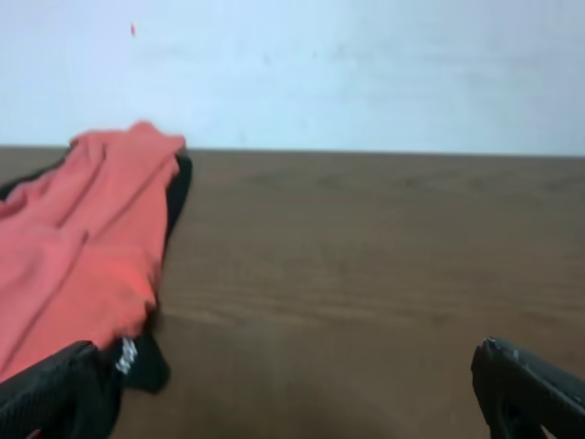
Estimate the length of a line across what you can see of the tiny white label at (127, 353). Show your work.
Physical span ≈ 2.4 cm
Opposite edges: (122, 374), (132, 337)
Span in the image = √((132 - 122)² + (374 - 337)²) = 38 px
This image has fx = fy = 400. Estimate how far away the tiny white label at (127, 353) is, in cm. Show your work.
Depth = focal length × physical span / span in the image = 400 × 2.4 / 38 = 25.3 cm
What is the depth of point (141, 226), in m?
0.397
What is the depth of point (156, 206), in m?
0.426
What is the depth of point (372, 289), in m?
0.355
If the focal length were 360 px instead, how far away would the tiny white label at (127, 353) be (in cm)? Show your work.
Depth = focal length × physical span / span in the image = 360 × 2.4 / 38 = 22.7 cm
